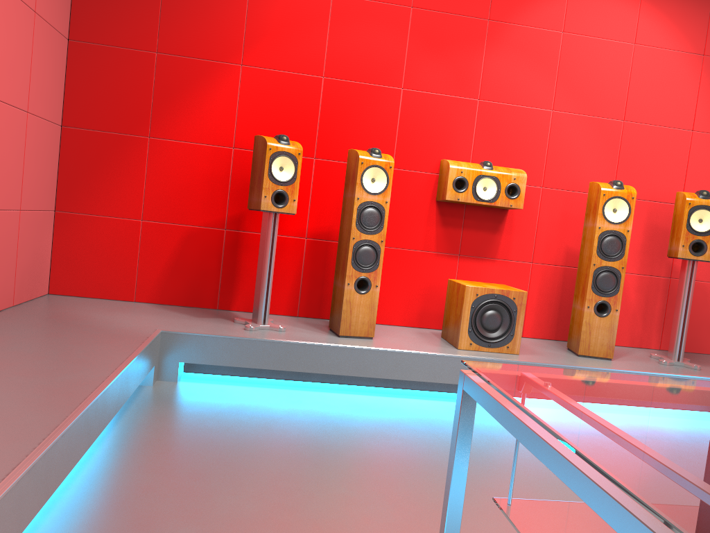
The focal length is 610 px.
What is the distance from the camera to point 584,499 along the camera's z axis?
56 cm

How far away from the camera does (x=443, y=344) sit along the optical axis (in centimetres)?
351

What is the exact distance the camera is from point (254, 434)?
2451mm

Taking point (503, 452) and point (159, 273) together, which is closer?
point (503, 452)

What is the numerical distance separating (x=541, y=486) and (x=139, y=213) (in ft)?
8.90

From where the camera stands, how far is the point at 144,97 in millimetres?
3667

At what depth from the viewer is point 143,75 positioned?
3654 mm

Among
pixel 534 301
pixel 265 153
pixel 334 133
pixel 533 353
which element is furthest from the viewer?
pixel 534 301

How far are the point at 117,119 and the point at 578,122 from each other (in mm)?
2901

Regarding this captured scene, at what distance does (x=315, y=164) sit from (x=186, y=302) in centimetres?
117

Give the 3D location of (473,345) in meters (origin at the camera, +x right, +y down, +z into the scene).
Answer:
(0.66, 0.44, 3.42)

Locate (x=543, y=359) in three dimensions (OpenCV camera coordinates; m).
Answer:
(1.05, 0.51, 3.41)

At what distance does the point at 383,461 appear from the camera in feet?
7.63

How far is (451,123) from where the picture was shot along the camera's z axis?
3.92 m

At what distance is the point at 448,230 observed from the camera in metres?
3.97

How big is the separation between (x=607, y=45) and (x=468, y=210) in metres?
1.41

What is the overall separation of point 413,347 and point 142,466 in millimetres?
1660

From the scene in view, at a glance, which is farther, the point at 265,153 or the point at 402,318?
the point at 402,318

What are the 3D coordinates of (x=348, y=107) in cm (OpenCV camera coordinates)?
(-4, -99, 383)

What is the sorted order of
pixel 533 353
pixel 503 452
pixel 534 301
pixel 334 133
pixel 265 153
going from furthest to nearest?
pixel 534 301 > pixel 334 133 > pixel 533 353 > pixel 265 153 > pixel 503 452

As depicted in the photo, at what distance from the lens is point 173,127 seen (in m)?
3.70

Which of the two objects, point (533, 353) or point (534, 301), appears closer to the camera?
point (533, 353)

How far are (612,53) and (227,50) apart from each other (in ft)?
8.10
